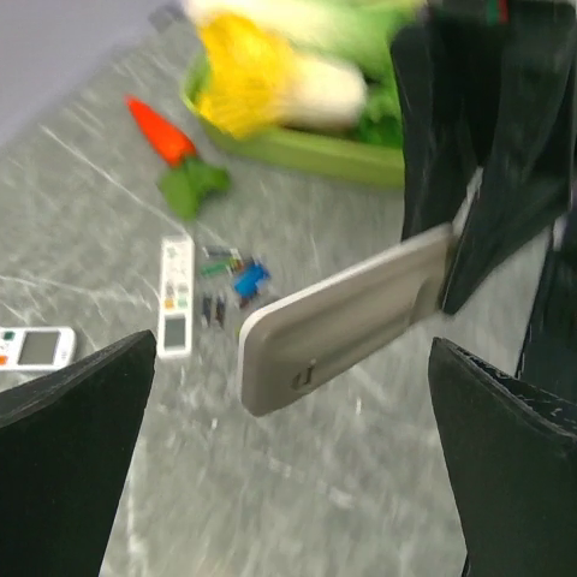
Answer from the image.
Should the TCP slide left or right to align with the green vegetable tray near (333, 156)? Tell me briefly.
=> Relative to my fingers, the green vegetable tray near (333, 156) is on my right.
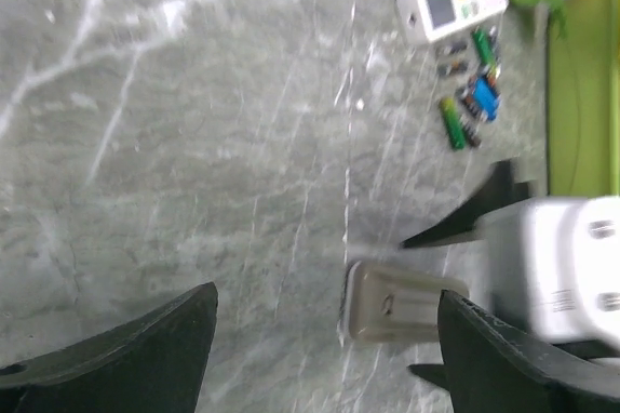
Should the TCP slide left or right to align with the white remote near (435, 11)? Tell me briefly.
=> Relative to my fingers, the white remote near (435, 11) is on my right.
